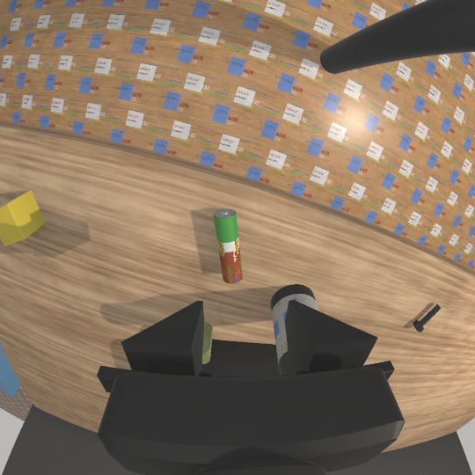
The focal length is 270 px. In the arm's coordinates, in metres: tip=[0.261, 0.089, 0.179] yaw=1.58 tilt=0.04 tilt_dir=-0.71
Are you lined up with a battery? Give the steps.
Battery: at (229, 245)
Spot straight below the gripper: (241, 223)
Gap right in the picture ≈ -0.010 m
Gap up in the picture ≈ -0.012 m
Picture right, in the arm's axes = (cos(yaw), sin(yaw)) = (cos(1.58), sin(1.58)) = (-0.009, 1.000)
Picture up, in the arm's axes = (-sin(yaw), cos(yaw)) = (-1.000, -0.009)
Move = gap right × picture right + gap up × picture up = -0.010 × (-0.009, 1.000) + (-0.012) × (-1.000, -0.009) = (0.012, -0.010) m
New position = tip + move = (0.261, 0.089) + (0.012, -0.010) = (0.273, 0.079) m
Distance to move = √(0.012² + (-0.010)²) = 0.016 m
Lined up (within 0.02 m)? 0.016 < 0.02, so yes
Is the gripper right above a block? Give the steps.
Block: at (17, 218)
Spot straight below the gripper: (241, 223)
Gap right in the picture ≈ -0.205 m
Gap up in the picture ≈ 0.020 m
Picture right, in the arm's axes = (cos(yaw), sin(yaw)) = (cos(1.58), sin(1.58)) = (-0.009, 1.000)
Picture up, in the arm's axes = (-sin(yaw), cos(yaw)) = (-1.000, -0.009)
Move = gap right × picture right + gap up × picture up = -0.205 × (-0.009, 1.000) + 0.020 × (-1.000, -0.009) = (-0.018, -0.205) m
New position = tip + move = (0.261, 0.089) + (-0.018, -0.205) = (0.243, -0.116) m
Distance to move = √((-0.018)² + (-0.205)²) = 0.206 m
Lined up (within 0.02 m)? 0.206 ≥ 0.02, so no
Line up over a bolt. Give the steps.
Bolt: at (425, 318)
Spot straight below the gripper: (241, 223)
Gap right in the picture ≈ 0.254 m
Gap up in the picture ≈ -0.126 m
Picture right, in the arm's axes = (cos(yaw), sin(yaw)) = (cos(1.58), sin(1.58)) = (-0.009, 1.000)
Picture up, in the arm's axes = (-sin(yaw), cos(yaw)) = (-1.000, -0.009)
Move = gap right × picture right + gap up × picture up = 0.254 × (-0.009, 1.000) + (-0.126) × (-1.000, -0.009) = (0.124, 0.255) m
New position = tip + move = (0.261, 0.089) + (0.124, 0.255) = (0.385, 0.344) m
Distance to move = √(0.124² + 0.255²) = 0.284 m
Lined up before the move (within 0.02 m)? 0.284 ≥ 0.02, so no
